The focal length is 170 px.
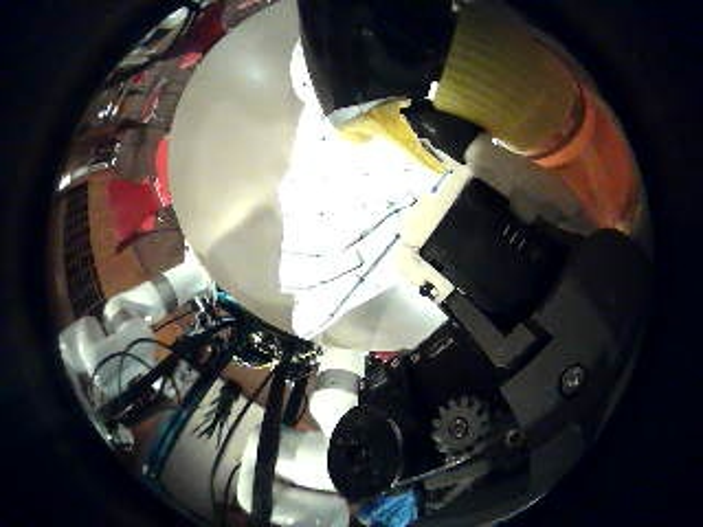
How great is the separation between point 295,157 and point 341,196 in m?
0.083

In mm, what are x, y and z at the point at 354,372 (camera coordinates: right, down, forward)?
(10, 218, 288)

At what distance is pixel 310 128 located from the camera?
0.603ft

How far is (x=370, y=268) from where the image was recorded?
17.1cm

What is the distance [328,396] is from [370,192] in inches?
12.98

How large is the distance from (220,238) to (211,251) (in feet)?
0.148

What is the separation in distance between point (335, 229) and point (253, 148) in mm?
198

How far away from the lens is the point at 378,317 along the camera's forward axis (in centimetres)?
28.3

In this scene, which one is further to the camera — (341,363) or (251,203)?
(341,363)

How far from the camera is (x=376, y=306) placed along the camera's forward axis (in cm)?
27.6

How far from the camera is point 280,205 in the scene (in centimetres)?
23.9

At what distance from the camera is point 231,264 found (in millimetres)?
286

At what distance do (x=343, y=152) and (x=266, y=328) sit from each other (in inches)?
19.61

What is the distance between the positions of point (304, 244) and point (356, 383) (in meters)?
0.263

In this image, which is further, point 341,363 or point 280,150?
point 341,363

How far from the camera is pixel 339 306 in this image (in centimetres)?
18.9

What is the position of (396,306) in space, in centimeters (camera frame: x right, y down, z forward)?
(7.9, 7.8, 27.2)

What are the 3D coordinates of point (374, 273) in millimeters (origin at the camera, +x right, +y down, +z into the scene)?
(25, 14, 171)

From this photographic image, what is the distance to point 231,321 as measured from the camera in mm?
417

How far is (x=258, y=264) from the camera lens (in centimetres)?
27.7
